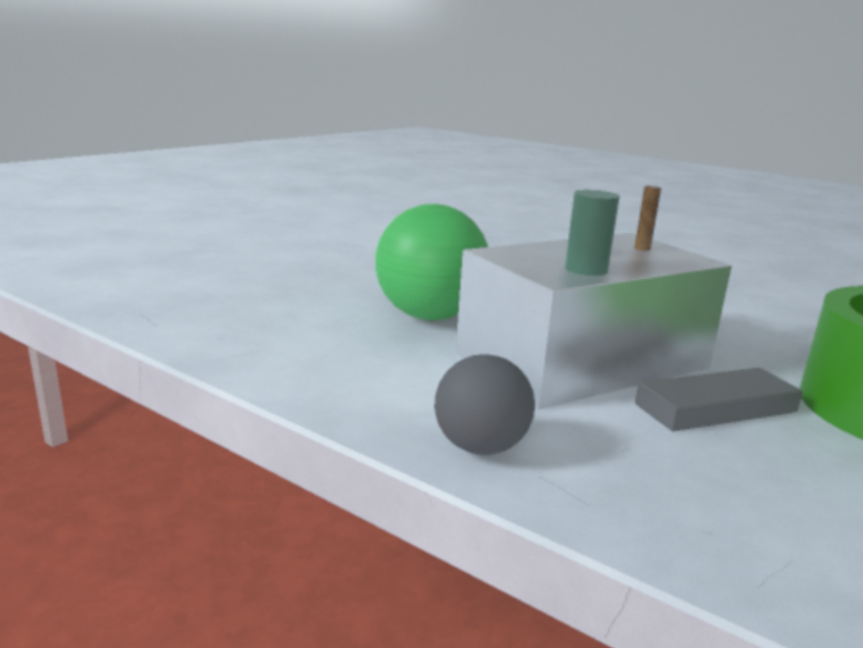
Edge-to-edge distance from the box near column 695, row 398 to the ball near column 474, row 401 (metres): 0.07
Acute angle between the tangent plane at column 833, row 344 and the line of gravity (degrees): 0
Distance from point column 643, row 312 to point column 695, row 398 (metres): 0.05
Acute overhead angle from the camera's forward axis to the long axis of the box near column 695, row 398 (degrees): 68
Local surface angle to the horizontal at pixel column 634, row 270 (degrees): 1
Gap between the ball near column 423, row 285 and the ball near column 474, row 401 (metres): 0.10
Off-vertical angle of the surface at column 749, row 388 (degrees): 89
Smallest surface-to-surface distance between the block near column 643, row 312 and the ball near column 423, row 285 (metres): 0.02
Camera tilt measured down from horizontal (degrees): 21
